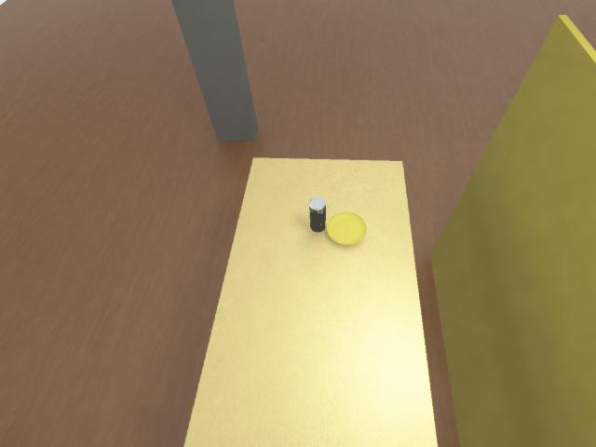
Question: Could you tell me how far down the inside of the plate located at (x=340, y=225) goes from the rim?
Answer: approx. 11 millimeters

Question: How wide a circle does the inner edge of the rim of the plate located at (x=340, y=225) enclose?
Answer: approx. 132 millimeters

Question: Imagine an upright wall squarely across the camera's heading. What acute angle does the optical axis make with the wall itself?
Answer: approx. 35 deg

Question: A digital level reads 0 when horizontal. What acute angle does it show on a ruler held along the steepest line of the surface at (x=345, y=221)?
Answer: approx. 3 deg

